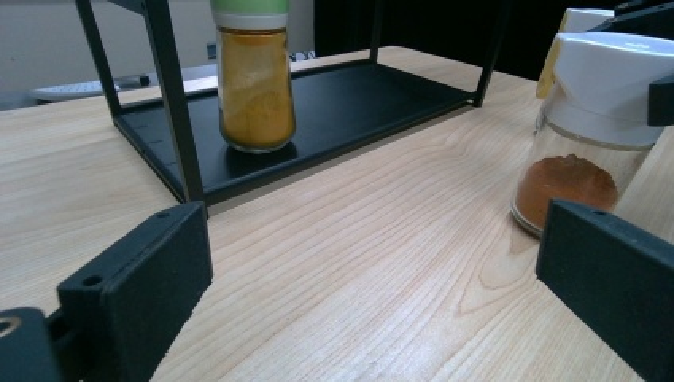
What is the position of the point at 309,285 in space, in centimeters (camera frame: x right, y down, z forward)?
(-1.6, 5.8, 20.9)

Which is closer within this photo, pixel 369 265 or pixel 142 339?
pixel 142 339

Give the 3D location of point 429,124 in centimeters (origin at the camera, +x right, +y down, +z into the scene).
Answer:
(11.5, -8.0, 42.1)

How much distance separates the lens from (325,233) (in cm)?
24.9

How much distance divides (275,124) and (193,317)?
171 millimetres

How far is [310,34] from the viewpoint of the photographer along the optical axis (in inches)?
74.70

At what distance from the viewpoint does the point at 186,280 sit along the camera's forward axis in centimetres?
8.1

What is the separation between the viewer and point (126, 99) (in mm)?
430

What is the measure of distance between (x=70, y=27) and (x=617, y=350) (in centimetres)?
165.0

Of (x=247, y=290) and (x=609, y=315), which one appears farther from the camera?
(x=247, y=290)

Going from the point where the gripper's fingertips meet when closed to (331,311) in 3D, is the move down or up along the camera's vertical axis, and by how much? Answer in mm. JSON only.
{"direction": "down", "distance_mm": 62}

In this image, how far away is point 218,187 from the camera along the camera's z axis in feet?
0.858

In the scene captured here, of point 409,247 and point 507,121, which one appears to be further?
point 507,121

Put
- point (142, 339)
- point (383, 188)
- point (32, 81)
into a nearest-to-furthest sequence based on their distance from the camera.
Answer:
point (142, 339), point (383, 188), point (32, 81)

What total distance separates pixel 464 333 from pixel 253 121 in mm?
221

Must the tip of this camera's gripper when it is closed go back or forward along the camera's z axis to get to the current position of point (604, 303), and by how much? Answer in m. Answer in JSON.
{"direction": "back", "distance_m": 0.036}

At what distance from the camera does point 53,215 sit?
0.250m

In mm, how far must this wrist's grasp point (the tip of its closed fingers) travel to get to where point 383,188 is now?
190

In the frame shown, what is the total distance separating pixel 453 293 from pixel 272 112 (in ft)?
0.649

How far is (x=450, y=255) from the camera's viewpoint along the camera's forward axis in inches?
9.32

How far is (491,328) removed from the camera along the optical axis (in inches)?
7.51

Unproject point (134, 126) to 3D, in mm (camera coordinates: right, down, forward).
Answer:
(-204, -65, 347)

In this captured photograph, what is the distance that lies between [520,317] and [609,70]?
145 mm

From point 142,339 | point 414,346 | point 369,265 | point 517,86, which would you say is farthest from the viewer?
point 517,86

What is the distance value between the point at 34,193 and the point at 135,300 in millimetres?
291

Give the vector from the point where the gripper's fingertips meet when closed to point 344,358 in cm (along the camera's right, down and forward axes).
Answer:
(-0.6, 7.8, 6.0)

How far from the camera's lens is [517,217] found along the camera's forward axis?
0.867 ft
